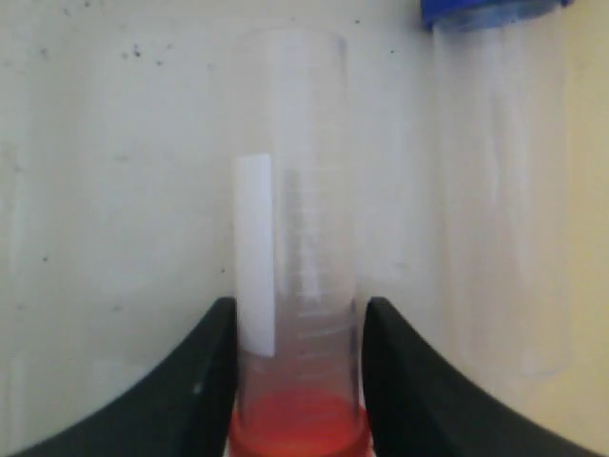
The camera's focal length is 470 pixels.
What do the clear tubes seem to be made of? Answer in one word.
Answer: Plastic
Determine whether the spot at pixel (160, 288) is positioned at a distance of less than 200mm from the camera. True or false?
Answer: True
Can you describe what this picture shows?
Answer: A blurry close-up shows a clear tube with a red end between two black gripper fingers, with another clear tube with a blue cap to its right, over a pale speckled surface.
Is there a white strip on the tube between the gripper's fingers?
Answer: Yes, there is.
